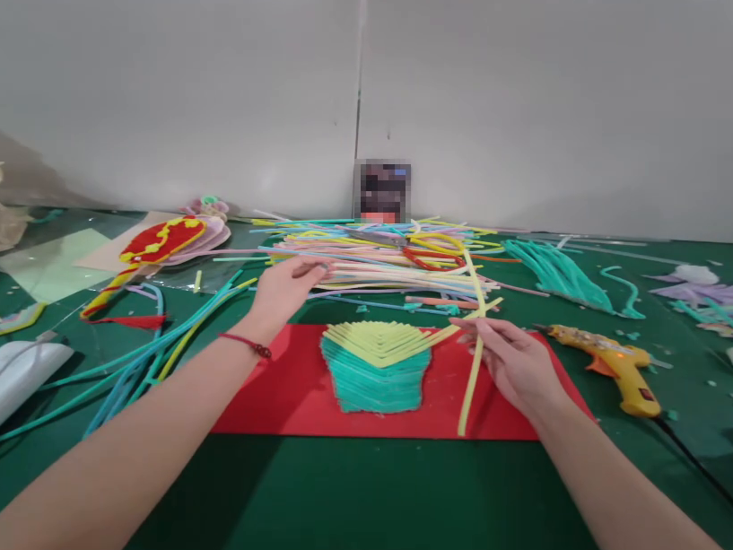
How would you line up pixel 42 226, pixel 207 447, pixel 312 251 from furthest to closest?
pixel 42 226 > pixel 312 251 > pixel 207 447

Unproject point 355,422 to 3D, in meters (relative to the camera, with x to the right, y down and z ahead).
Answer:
(-0.011, 0.191, 0.277)

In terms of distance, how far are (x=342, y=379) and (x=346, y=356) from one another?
32mm

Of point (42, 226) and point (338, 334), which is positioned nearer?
point (338, 334)

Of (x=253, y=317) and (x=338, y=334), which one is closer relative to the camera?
(x=253, y=317)

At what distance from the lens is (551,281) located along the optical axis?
1.512 ft

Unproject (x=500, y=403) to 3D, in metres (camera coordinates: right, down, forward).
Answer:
(0.140, 0.180, 0.306)

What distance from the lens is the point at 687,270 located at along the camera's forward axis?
49.7cm

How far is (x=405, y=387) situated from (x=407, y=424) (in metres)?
0.043

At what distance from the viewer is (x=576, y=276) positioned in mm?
464

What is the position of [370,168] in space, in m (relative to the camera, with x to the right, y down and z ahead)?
(0.007, -0.240, 0.465)

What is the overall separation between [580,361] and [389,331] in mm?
235

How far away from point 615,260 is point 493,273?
245 mm

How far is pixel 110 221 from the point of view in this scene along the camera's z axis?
0.529m

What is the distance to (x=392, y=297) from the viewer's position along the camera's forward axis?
0.412 m

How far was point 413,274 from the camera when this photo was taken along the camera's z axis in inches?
15.91

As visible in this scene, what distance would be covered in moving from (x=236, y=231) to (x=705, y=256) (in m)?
0.898

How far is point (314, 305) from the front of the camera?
0.396 metres

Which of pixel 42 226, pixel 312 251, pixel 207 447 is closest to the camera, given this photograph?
pixel 207 447

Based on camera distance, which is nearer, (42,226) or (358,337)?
(358,337)

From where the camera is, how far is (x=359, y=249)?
1.461 ft

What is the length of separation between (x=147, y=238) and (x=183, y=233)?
0.210ft

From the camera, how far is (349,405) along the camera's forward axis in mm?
285
